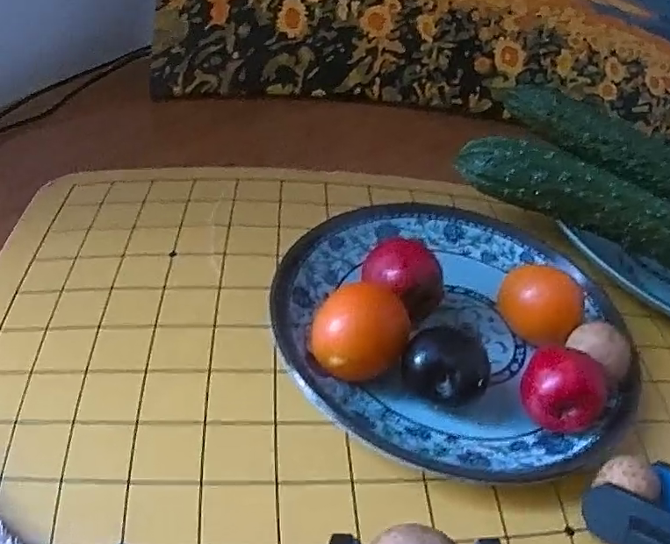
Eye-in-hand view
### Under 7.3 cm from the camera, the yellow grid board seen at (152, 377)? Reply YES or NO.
NO.

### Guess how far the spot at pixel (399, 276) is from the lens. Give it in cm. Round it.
Roughly 19 cm.

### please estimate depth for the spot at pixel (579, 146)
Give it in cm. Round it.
Roughly 32 cm.

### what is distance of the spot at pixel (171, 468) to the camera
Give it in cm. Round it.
Roughly 15 cm.

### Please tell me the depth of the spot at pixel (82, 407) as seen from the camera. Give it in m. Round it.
Roughly 0.17 m.

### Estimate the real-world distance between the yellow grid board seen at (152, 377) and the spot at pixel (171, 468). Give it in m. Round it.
Roughly 0.04 m.

